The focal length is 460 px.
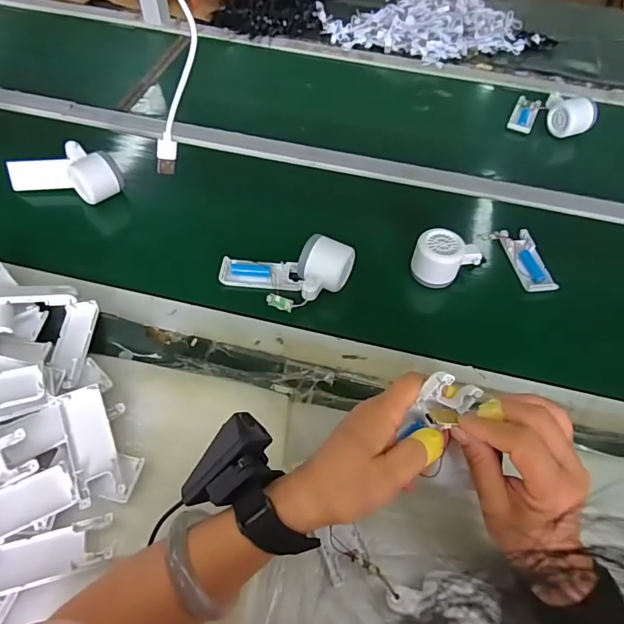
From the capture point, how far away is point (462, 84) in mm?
881

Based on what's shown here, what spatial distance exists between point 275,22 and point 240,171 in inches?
15.27

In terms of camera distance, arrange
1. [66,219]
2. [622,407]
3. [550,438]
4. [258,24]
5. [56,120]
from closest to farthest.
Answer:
[550,438], [622,407], [66,219], [56,120], [258,24]

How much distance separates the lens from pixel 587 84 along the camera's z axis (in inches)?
34.87

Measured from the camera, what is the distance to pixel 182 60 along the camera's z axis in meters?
0.87

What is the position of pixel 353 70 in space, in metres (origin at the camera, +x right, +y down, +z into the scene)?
(0.079, -0.458, 0.871)

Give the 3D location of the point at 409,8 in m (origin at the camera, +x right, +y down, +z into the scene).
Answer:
(0.195, -0.608, 0.920)

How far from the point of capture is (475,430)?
0.31m

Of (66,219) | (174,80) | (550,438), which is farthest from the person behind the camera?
(174,80)

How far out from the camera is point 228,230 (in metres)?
0.83

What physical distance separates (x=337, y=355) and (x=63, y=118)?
24.20 inches

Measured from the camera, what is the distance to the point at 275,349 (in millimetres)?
518

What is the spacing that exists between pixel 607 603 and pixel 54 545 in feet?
1.37

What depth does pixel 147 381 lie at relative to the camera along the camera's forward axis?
0.47m

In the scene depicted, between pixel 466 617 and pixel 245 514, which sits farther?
pixel 466 617

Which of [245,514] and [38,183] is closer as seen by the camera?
[245,514]

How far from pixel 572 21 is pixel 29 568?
4.381 feet

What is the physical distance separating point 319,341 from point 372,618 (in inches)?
10.51

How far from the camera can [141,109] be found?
2.759ft

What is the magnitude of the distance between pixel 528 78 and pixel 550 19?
23.9 cm

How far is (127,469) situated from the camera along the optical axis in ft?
1.35

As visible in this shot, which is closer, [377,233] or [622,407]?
[622,407]

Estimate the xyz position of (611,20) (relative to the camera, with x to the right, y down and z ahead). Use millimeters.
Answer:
(683, -665, 1049)
